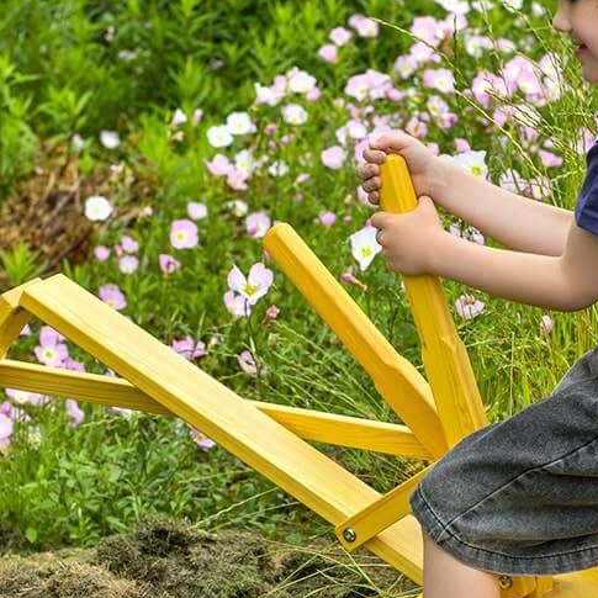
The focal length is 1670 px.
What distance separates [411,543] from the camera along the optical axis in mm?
2532

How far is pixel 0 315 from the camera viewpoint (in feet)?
9.20

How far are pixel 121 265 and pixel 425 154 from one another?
1731 millimetres

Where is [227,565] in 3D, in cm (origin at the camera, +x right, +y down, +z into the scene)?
(-14, 52, 326)

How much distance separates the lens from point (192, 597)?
10.4 ft

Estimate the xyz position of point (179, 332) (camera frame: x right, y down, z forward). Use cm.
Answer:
(-29, 8, 411)

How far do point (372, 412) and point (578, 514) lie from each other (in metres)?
1.19

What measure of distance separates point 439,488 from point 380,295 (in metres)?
1.49

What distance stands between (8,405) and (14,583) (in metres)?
0.65

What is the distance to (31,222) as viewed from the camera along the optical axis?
4799 millimetres

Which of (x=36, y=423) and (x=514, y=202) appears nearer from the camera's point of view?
(x=514, y=202)

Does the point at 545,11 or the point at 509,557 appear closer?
the point at 509,557

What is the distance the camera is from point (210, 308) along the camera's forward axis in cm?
416

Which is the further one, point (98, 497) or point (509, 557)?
point (98, 497)

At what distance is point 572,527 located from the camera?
7.28 feet

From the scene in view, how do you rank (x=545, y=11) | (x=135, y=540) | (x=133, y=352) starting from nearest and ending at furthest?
(x=133, y=352)
(x=135, y=540)
(x=545, y=11)

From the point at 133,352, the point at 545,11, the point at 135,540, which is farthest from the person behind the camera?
the point at 545,11

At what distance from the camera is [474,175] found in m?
2.53

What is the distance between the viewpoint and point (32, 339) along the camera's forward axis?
4.41 meters

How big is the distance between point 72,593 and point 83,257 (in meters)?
1.77

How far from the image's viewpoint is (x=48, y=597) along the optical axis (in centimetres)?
313

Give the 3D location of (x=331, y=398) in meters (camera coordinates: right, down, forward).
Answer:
(0.07, 0.21, 3.59)

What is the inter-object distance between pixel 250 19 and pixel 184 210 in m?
1.35
